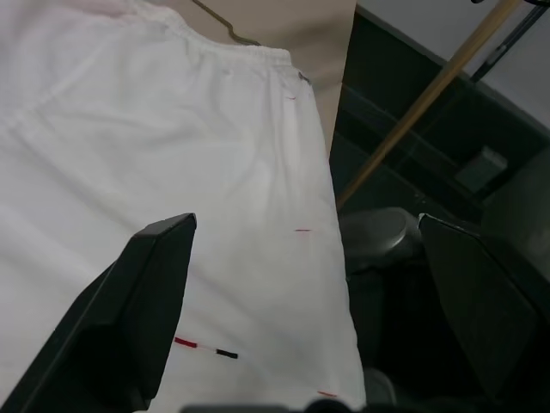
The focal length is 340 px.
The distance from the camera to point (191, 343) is 18.8 cm.
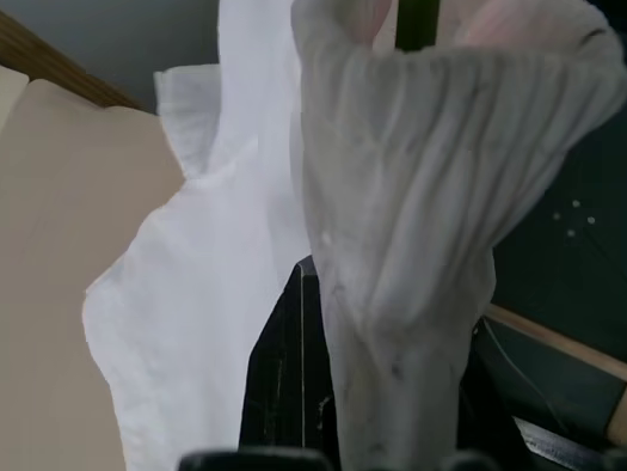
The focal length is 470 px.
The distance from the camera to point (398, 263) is 7.5 cm.
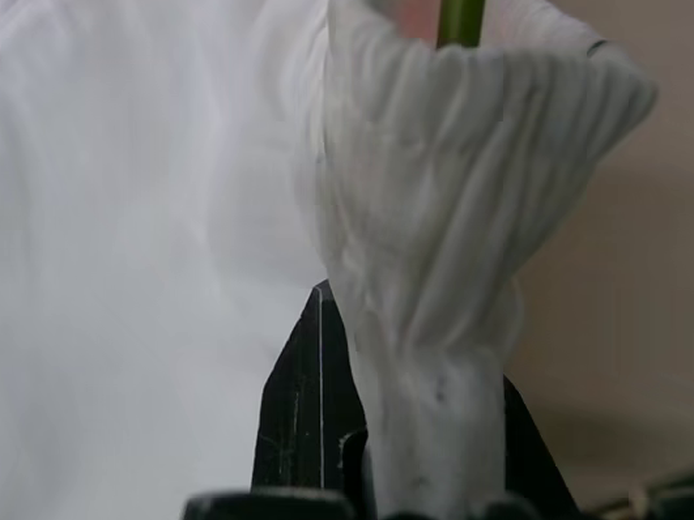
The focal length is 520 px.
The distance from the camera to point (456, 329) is 7.3 cm.
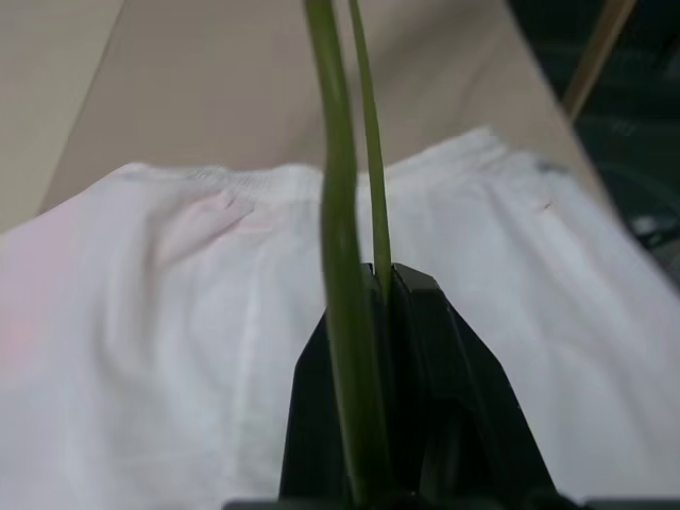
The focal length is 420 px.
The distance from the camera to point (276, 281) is 22.0 cm.
